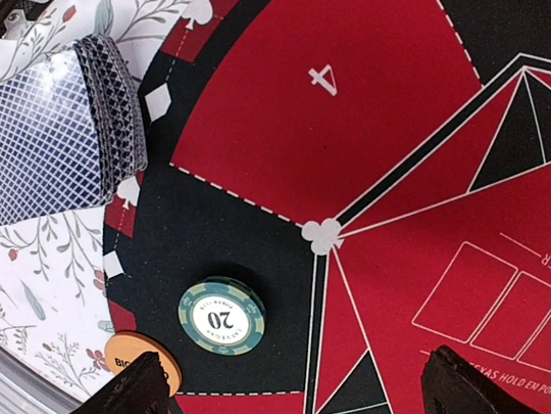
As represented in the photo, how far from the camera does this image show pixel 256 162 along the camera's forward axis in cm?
13.6

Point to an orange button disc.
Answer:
(138, 354)

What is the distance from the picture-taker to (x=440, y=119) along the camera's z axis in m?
0.121

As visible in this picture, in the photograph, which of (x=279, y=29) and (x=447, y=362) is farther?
(x=279, y=29)

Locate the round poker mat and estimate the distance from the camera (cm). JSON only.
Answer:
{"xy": [370, 103], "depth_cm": 12.3}

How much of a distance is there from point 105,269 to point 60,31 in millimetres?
122

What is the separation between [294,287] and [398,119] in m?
0.082

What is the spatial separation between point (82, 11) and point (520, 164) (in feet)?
0.688

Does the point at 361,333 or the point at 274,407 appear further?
the point at 274,407

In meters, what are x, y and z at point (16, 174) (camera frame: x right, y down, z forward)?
(-0.111, -0.013, 0.120)

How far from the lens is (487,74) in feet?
0.369

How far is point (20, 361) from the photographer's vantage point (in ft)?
0.687

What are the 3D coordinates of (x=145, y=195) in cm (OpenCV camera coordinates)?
(-5.8, -0.5, 14.7)

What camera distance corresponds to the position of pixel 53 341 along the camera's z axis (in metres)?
0.192

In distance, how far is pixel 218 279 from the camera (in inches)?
5.72

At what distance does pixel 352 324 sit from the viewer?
0.150m

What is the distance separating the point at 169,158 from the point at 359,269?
92mm

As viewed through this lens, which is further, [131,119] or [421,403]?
[421,403]

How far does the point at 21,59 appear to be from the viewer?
0.463 feet
